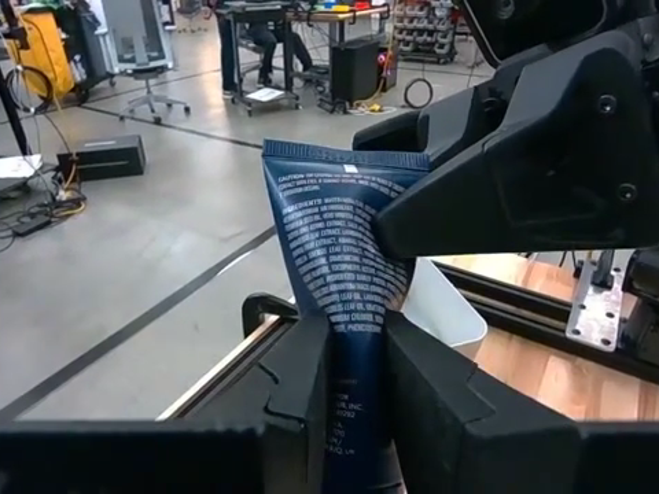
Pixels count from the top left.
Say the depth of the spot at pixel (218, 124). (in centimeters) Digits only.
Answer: 400.0
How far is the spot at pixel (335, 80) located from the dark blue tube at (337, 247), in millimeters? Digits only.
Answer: 4519
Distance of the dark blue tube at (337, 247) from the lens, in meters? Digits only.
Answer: 0.104
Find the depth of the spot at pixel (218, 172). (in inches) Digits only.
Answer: 123.0
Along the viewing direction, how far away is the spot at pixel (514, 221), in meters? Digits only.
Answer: 0.124
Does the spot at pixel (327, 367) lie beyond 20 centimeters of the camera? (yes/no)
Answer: No
